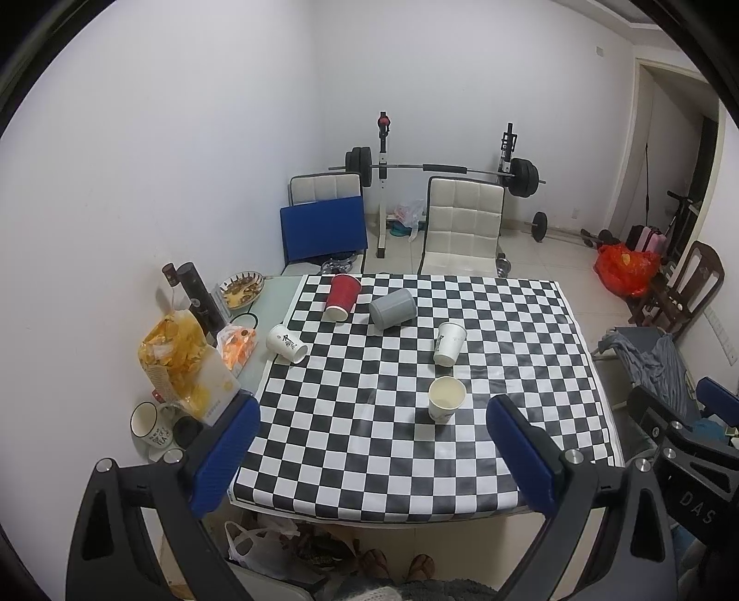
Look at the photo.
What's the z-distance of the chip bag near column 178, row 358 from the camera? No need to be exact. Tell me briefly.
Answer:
Somewhere near 41 cm.
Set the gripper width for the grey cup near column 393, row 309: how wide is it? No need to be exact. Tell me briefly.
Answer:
Close to 8 cm.
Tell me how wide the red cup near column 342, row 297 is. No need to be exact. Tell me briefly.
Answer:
I'd put it at 7 cm.
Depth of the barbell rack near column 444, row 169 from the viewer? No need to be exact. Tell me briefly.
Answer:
The barbell rack near column 444, row 169 sits about 184 cm away.
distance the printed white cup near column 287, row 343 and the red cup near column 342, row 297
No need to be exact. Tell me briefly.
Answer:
approx 19 cm
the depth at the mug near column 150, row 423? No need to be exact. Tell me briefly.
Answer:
About 47 cm from the camera.
